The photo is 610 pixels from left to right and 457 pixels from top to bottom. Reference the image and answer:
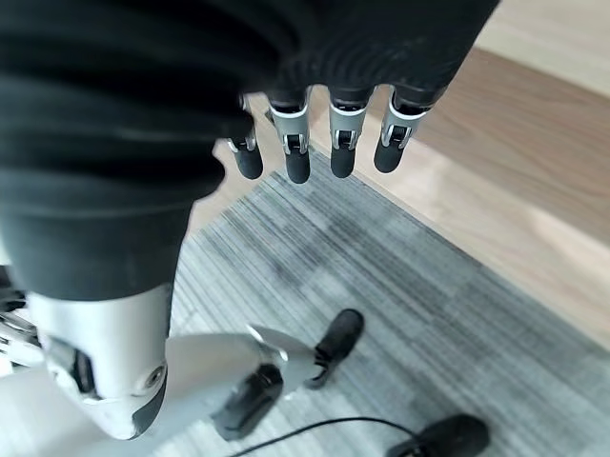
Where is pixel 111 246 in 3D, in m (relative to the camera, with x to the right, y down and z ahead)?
(-0.052, 0.001, 0.089)

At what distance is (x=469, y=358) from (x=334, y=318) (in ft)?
0.830

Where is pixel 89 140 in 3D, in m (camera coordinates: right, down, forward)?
(-0.043, -0.022, 0.065)

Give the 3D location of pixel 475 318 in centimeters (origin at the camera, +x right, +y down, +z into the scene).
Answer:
(34.1, 14.0, 55.3)

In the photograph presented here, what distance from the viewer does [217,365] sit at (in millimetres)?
293

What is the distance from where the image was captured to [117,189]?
0.072m

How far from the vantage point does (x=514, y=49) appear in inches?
7.59

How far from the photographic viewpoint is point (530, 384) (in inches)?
19.69

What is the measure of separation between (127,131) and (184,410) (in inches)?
10.34

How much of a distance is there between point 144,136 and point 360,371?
62.5 centimetres

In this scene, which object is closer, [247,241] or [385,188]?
[385,188]

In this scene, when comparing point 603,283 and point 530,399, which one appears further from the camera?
point 530,399

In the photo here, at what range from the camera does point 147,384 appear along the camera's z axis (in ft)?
0.516

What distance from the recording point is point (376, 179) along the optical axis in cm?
59.2

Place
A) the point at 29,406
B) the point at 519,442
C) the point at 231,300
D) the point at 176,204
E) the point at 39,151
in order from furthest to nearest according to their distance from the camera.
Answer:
the point at 231,300
the point at 519,442
the point at 29,406
the point at 176,204
the point at 39,151

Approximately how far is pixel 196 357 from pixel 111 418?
0.377 feet

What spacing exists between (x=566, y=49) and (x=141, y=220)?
0.245 m

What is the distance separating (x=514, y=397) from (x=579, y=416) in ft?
0.303

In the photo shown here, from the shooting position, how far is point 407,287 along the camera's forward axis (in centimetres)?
60.7

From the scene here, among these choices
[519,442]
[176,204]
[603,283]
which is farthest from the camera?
[519,442]

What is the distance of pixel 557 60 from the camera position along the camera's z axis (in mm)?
180

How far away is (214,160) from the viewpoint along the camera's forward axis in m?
0.090
